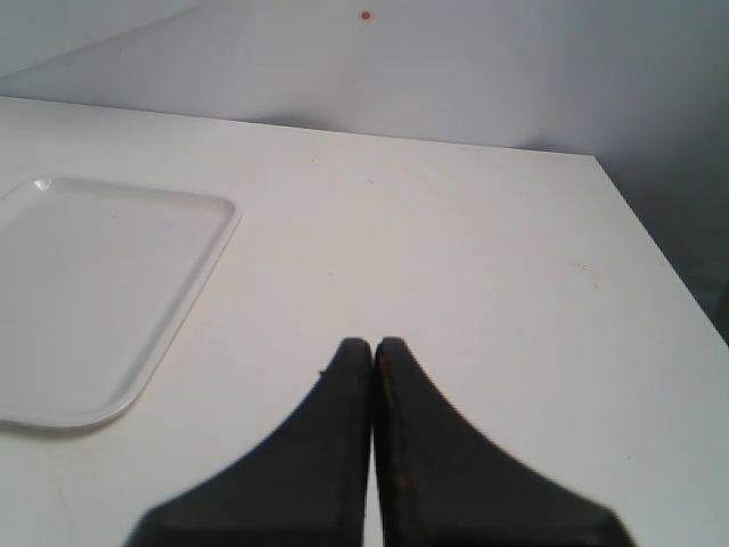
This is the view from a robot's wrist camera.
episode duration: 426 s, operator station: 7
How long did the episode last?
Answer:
The episode lasted 426 s.
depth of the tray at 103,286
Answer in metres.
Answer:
0.411 m.
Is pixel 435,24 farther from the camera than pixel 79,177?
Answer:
Yes.
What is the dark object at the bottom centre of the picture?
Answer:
It looks like the dark fingers of the gripper that the camera is mounted on.
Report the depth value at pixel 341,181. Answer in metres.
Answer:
0.591 m.
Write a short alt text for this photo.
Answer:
A dark gripper points over a white table with an empty, shallow, pale tray on it.
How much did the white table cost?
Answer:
The photo can't show what the table cost, so I can't tell.
